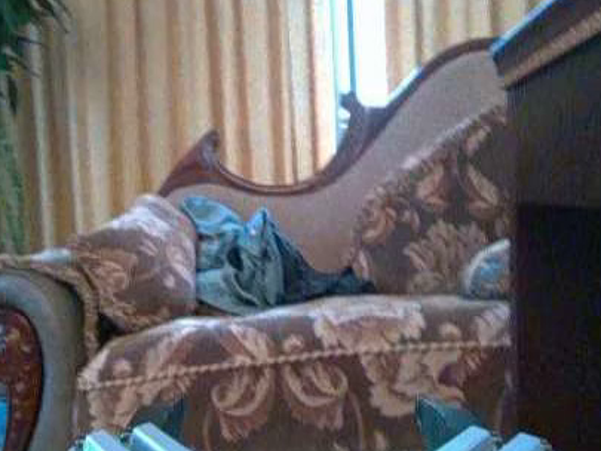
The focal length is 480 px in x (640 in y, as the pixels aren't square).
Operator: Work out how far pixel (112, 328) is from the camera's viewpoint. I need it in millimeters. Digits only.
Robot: 1168
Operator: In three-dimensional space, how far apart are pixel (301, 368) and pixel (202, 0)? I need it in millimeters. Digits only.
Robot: 1885
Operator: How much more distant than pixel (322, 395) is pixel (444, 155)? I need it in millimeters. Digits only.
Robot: 682
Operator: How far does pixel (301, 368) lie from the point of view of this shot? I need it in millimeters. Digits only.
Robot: 998
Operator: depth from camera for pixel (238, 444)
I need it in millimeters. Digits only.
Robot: 988
